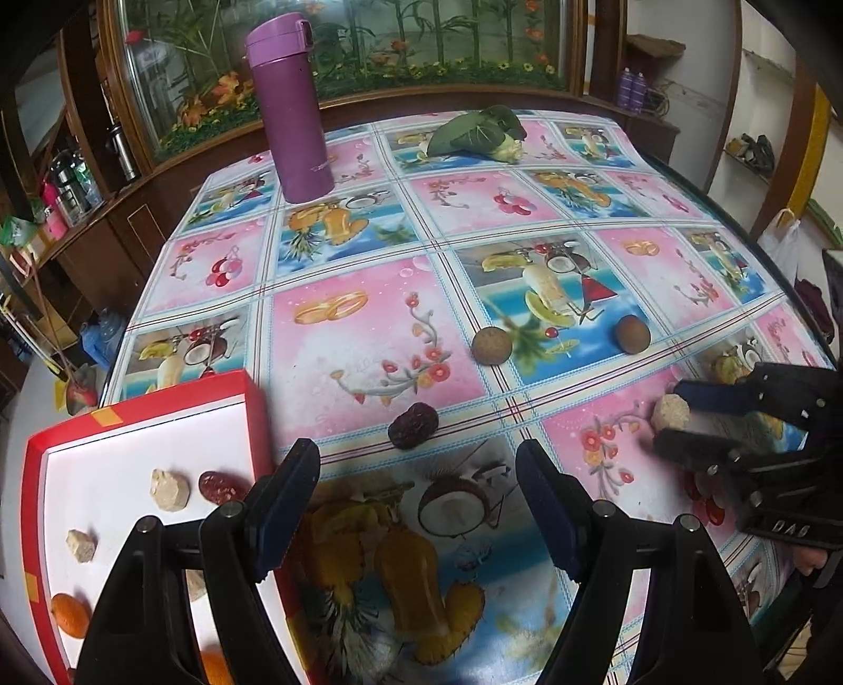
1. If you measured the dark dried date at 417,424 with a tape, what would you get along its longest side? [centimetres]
2.6cm
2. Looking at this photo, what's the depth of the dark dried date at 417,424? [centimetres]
15.4cm
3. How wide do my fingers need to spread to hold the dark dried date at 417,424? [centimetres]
1.7cm
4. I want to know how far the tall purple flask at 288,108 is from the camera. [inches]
9.2in
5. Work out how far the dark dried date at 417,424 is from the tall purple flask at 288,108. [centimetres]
31.9cm
